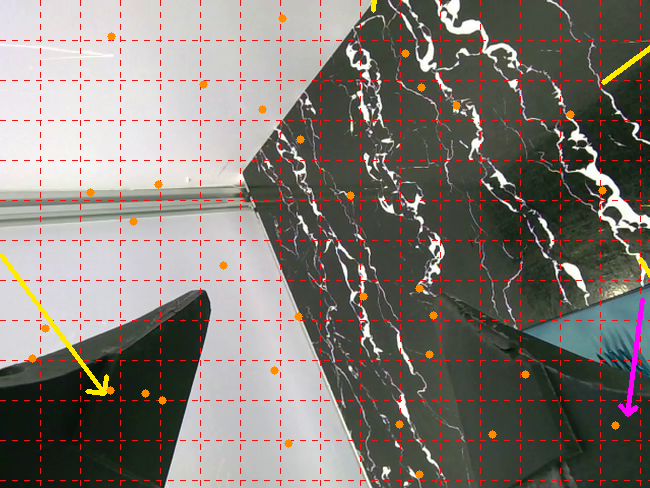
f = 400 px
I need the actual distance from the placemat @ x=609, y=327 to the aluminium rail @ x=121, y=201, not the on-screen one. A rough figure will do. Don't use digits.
fifty-six centimetres
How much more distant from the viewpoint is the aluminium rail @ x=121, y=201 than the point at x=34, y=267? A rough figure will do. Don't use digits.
eight centimetres
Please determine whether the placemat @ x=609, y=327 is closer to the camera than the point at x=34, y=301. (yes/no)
yes
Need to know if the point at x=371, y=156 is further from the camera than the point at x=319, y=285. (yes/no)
no
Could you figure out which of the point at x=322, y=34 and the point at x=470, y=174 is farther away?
the point at x=322, y=34
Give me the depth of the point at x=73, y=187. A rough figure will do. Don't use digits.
forty-nine centimetres
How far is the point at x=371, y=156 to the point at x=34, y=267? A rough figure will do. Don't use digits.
forty-one centimetres
